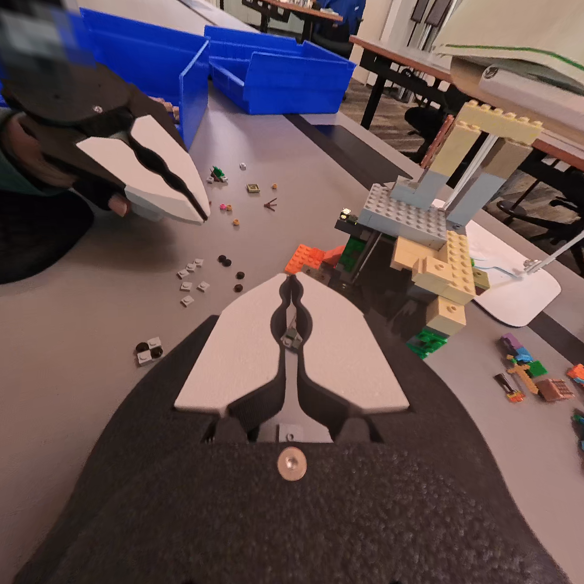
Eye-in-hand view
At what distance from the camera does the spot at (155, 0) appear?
36.6 inches
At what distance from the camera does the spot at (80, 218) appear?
9.6 inches
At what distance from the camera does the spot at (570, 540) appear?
6.3 inches
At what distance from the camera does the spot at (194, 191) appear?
7.8 inches
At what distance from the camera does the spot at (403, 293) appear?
8.8 inches
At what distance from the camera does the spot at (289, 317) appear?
9.0 inches
